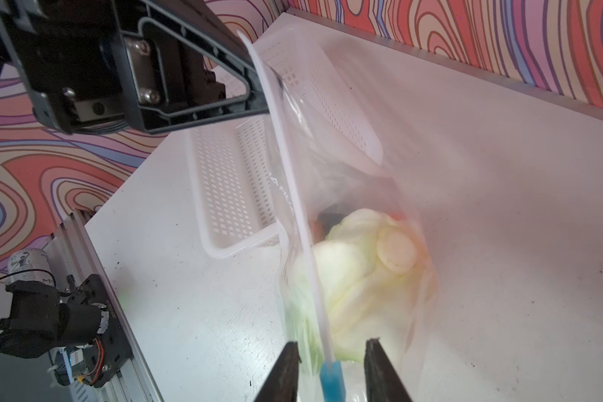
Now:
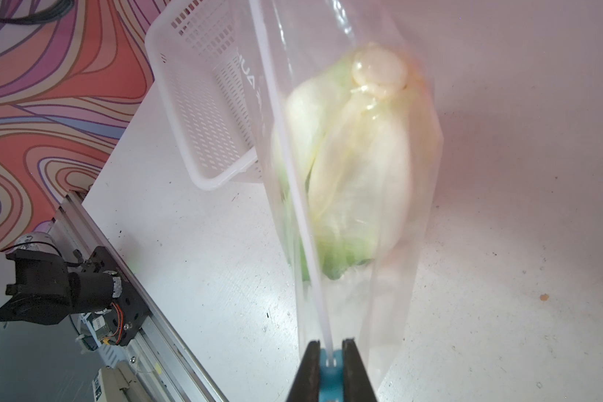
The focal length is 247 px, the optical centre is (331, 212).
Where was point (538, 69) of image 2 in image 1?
[523, 197]
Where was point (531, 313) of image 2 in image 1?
out of view
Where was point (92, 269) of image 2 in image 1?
[81, 298]
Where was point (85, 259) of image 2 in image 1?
[77, 285]
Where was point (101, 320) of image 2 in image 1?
[80, 355]
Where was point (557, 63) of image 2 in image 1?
[539, 196]
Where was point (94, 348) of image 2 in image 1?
[65, 383]
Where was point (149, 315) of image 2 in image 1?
[130, 358]
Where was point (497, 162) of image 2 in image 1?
[482, 275]
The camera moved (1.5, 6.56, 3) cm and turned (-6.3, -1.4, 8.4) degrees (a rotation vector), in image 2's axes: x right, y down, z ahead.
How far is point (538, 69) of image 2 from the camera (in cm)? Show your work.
Match in image 1: (523, 197)
Lens distortion: small, but non-square pixels can throw off triangulation
Depth: about 29.7 cm
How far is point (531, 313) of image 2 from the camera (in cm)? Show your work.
Match in image 1: out of view, so can't triangulate
Depth: about 24.8 cm
